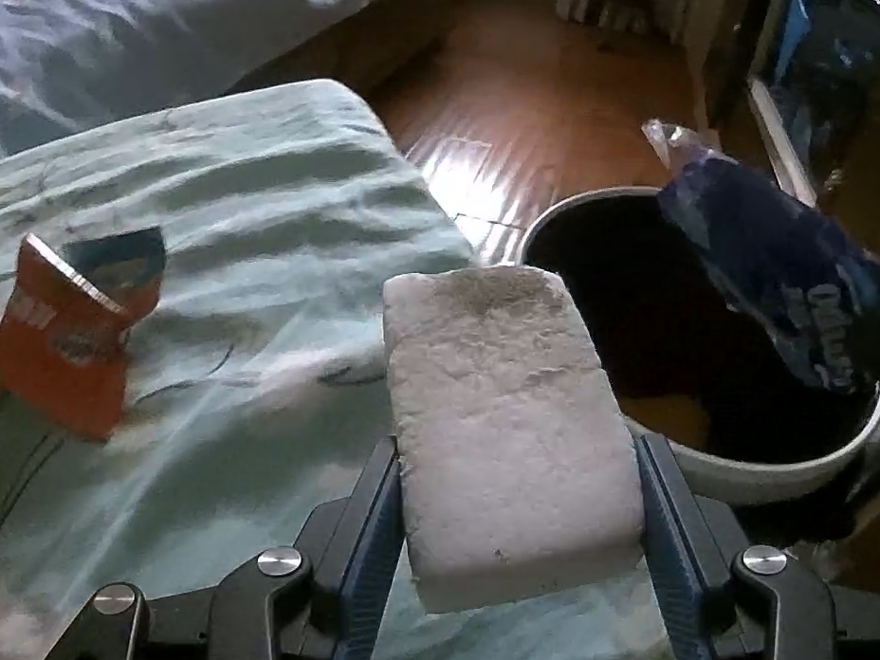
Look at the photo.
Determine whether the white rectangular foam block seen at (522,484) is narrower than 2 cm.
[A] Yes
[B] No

B

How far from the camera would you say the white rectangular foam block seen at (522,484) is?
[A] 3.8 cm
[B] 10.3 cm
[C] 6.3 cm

B

